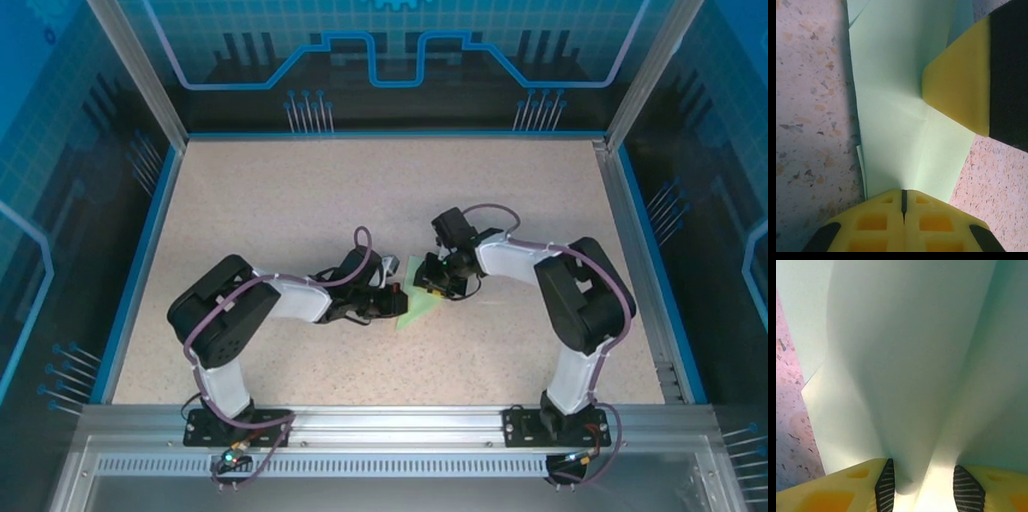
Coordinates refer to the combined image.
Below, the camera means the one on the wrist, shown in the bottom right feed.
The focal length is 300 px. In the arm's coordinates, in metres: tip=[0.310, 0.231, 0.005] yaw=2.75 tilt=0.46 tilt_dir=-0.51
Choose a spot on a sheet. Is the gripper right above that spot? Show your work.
Sheet: at (932, 328)
Where the gripper would land: (932, 470)
Gap right in the picture: about 0.001 m
Gap up in the picture: about 0.047 m
Picture right, in the arm's axes = (cos(yaw), sin(yaw)) = (cos(2.75), sin(2.75)) = (-0.924, 0.382)
Picture up, in the arm's axes = (-sin(yaw), cos(yaw)) = (-0.382, -0.924)
Move = gap right * picture right + gap up * picture up = 0.001 * (-0.924, 0.382) + 0.047 * (-0.382, -0.924) = (-0.019, -0.043) m
Goal = tip + move = (0.310, 0.231) + (-0.019, -0.043) = (0.291, 0.188) m
Distance to move = sqrt((-0.019)^2 + (-0.043)^2) = 0.047 m
Lined up (within 0.02 m)? 0.047 >= 0.02, so no
